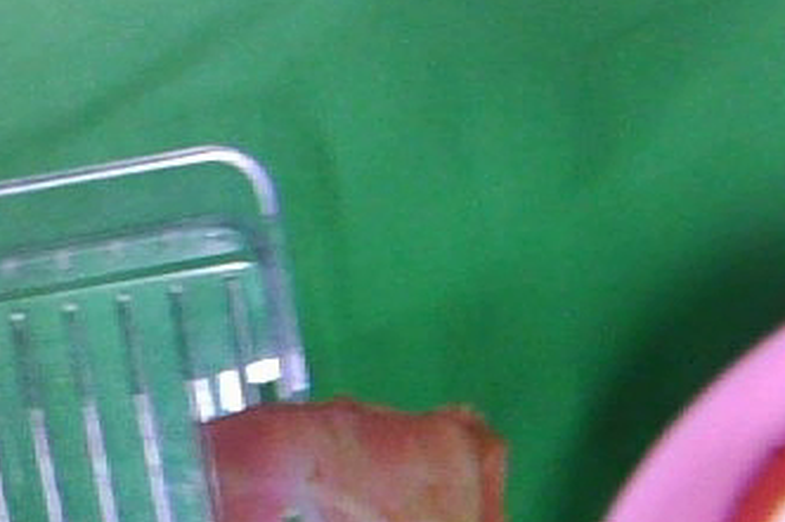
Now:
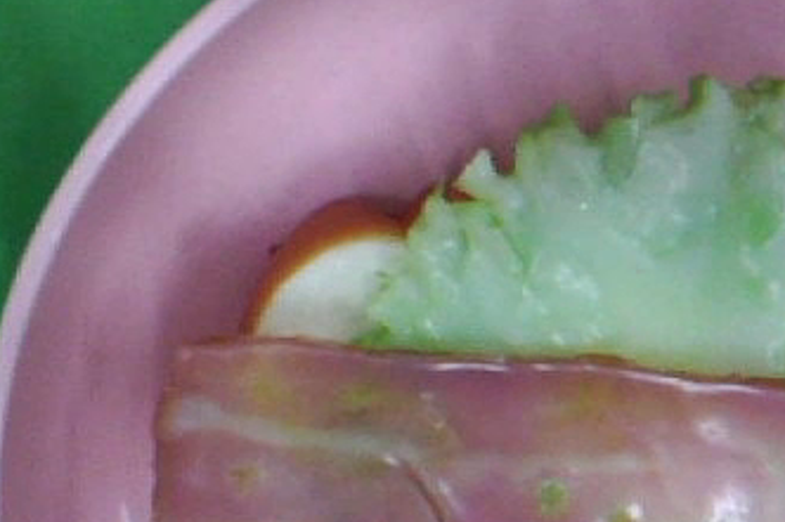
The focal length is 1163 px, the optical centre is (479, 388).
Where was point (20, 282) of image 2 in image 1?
[659, 456]
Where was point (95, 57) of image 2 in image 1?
[682, 292]
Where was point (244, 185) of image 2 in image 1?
out of view
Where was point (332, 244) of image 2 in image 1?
out of view
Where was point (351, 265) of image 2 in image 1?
out of view
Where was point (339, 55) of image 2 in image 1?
out of view
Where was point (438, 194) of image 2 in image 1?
out of view
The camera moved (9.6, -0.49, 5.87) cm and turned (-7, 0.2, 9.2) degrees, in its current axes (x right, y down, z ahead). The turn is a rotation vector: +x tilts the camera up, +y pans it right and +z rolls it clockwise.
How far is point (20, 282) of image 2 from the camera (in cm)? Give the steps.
Same point in image 1: (659, 456)
Lens distortion: small
Without the rotation = (659, 456) rotated by (7, -0.2, -9.2) degrees = (652, 285)
Disparity in x = 652 − 20 = 632 px
Pixels from centre = 652 − 479 = 173 px
Depth = (focal length × move right − pixels from centre × move ahead) / disparity = (1163 × 9.6 − 173 × 5.87) / 632 = (11164.8 − 1015.51) / 632 = 10149.29 / 632 = 16.1 cm
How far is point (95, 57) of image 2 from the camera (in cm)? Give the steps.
Same point in image 1: (682, 292)
Lens distortion: small
Without the rotation = (682, 292) rotated by (7, -0.2, -9.2) degrees = (652, 116)
Disparity in x = 652 − 95 = 557 px
Pixels from centre = 652 − 479 = 173 px
Depth = (focal length × move right − pixels from centre × move ahead) / disparity = (1163 × 9.6 − 173 × 5.87) / 557 = (11164.8 − 1015.51) / 557 = 10149.29 / 557 = 18.2 cm
